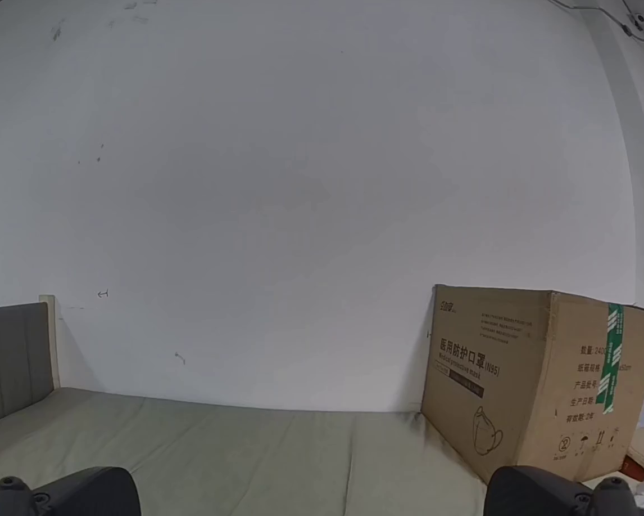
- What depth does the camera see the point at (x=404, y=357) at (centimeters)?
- 111.8 centimeters
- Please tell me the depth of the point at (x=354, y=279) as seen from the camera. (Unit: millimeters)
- 1124 millimeters
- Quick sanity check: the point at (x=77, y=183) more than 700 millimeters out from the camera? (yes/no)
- yes
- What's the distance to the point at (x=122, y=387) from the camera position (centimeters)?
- 99.7 centimeters
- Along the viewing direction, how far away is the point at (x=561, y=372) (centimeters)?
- 54.0 centimeters
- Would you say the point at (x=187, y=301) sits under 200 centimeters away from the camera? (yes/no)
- yes
